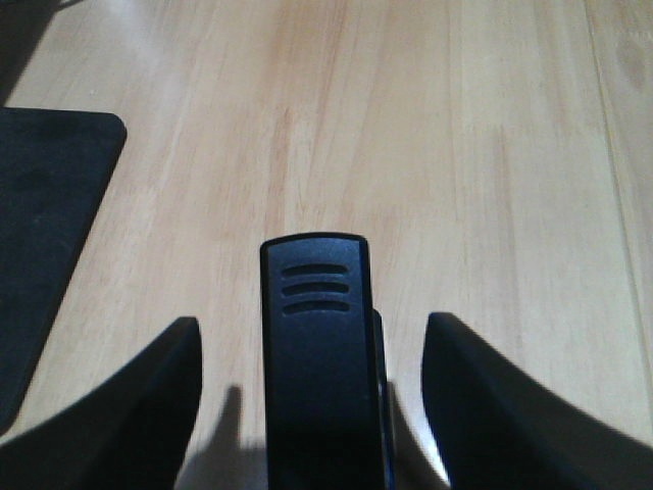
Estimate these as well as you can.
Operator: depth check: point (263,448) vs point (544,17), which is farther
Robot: point (544,17)
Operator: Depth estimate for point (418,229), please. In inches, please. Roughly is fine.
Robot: 9 inches
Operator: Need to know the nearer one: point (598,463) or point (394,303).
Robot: point (598,463)
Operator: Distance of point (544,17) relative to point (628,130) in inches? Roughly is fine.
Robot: 3 inches
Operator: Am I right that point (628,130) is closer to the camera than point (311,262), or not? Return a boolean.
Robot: false
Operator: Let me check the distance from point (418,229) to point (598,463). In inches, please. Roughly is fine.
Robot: 7 inches
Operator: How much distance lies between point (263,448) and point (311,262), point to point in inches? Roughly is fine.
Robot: 4 inches
